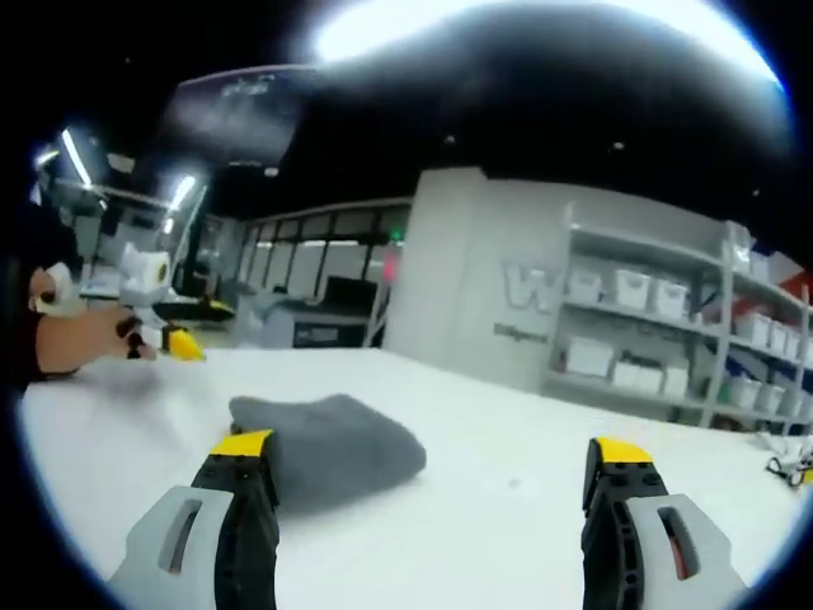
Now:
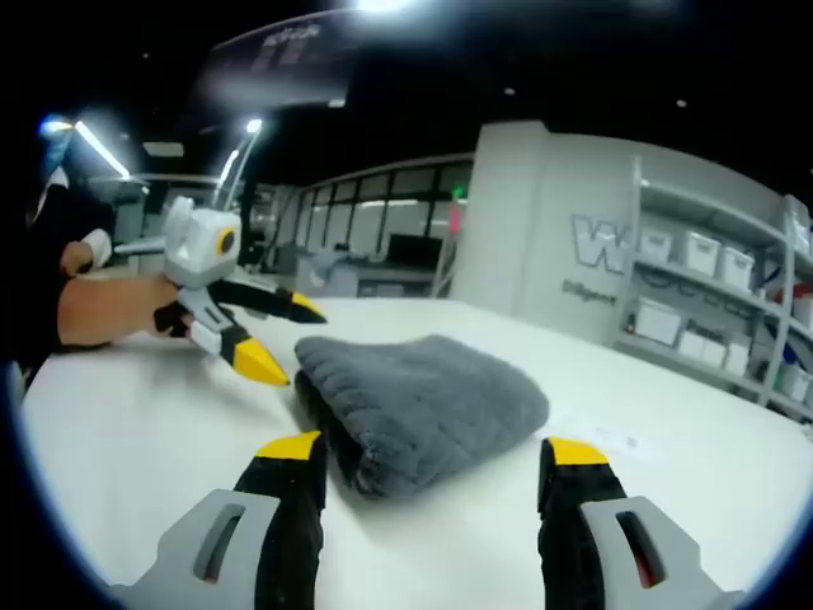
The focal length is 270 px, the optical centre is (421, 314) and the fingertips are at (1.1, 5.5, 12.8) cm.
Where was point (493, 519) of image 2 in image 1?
[374, 543]
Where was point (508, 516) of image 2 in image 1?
[386, 542]
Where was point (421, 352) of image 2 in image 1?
[325, 411]
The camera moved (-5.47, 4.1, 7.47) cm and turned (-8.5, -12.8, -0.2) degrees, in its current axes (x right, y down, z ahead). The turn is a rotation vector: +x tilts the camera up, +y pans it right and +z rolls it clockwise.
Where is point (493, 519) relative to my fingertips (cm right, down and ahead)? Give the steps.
Match in image 1: (374, 543)
Lens distortion: too large to triangulate
Depth ~ 13.5 cm
Right of the camera ~ 4.7 cm
Down from the camera ~ 13.4 cm
From the fingertips = (right, down, depth) - fingertips = (4.7, 13.4, 13.5) - (1.1, 5.5, 12.8) = (3.6, 7.9, 0.7) cm
Between the fingers? no
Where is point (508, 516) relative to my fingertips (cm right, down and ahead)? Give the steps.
Match in image 1: (386, 542)
Lens distortion: too large to triangulate
Depth ~ 13.8 cm
Right of the camera ~ 5.9 cm
Down from the camera ~ 13.7 cm
From the fingertips = (right, down, depth) - fingertips = (5.9, 13.7, 13.8) - (1.1, 5.5, 12.8) = (4.8, 8.2, 1.0) cm
Between the fingers? no
